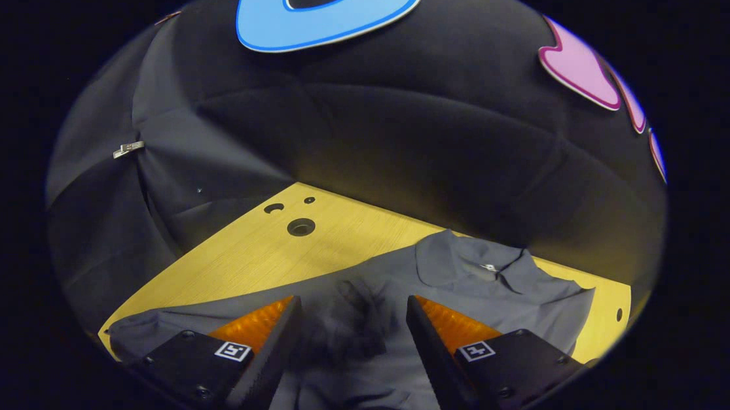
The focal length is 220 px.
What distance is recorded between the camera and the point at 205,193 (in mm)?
481

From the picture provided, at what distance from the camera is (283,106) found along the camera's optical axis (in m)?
0.285

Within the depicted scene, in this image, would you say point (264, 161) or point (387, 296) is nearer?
point (387, 296)

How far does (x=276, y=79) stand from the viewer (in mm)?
238

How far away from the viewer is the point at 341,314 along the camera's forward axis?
21.8cm

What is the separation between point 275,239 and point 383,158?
24.2cm

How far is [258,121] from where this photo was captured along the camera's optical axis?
319mm

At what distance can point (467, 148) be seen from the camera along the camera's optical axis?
0.227 metres

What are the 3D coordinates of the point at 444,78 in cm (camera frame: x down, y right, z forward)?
(-14.8, 8.4, 16.9)

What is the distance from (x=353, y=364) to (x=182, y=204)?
2.226 feet

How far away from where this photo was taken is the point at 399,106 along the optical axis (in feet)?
0.730

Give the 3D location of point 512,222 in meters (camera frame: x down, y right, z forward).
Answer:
(0.030, 0.238, 0.280)

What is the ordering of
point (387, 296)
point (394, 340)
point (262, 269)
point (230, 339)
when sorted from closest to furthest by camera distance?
point (230, 339) < point (394, 340) < point (387, 296) < point (262, 269)

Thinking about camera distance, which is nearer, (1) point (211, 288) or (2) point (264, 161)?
(1) point (211, 288)

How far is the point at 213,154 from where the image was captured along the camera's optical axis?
0.393 metres

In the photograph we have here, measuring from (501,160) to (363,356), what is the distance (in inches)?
11.72

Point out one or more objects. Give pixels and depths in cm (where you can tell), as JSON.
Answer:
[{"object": "desk", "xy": [249, 259], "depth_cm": 30.7}, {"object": "shirt", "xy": [393, 376]}]

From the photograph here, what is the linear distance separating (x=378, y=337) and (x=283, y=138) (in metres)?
0.380
